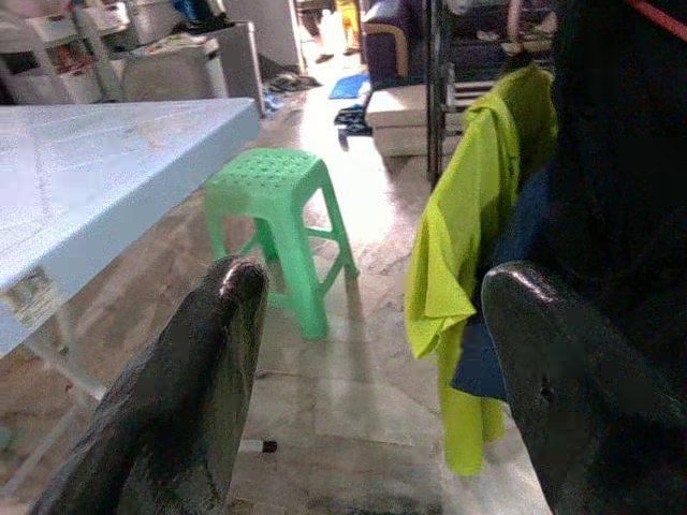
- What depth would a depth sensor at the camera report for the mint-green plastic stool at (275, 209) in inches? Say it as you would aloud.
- thirty-nine inches
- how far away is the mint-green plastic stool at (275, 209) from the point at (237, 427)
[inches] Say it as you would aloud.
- thirty-seven inches
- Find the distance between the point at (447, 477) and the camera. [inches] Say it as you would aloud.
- thirty-four inches
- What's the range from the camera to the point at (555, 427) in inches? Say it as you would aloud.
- three inches
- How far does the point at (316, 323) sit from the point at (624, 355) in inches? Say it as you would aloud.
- forty-four inches
